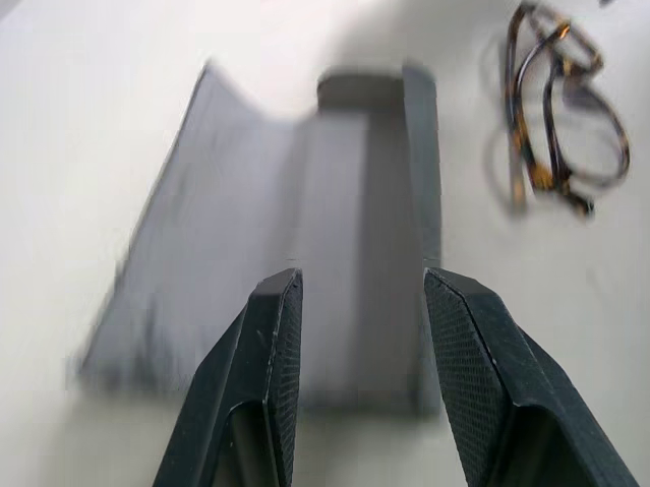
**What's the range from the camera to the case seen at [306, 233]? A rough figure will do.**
~17 cm

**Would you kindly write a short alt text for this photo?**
A dark two-fingered gripper hovers over an open grey case, with folded tortoiseshell glasses nearby on a white surface.

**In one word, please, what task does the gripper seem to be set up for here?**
Packing

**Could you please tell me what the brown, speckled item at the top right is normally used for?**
Helping someone see clearly

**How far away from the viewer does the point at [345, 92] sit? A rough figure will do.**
~21 cm

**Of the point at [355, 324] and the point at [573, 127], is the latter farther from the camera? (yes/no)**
yes

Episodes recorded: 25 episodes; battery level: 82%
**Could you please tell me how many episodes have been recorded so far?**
So far, 25 episodes have been recorded.

